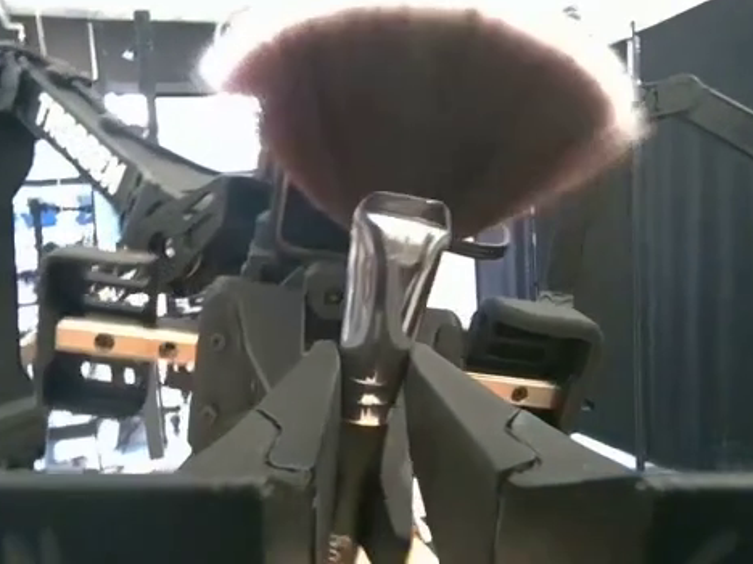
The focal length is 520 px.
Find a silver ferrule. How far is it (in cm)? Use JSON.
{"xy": [399, 220], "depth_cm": 9.3}
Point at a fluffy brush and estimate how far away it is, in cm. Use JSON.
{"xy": [449, 103], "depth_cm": 9.4}
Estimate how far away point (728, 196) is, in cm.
166.7
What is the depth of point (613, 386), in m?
2.19
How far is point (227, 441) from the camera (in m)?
0.07
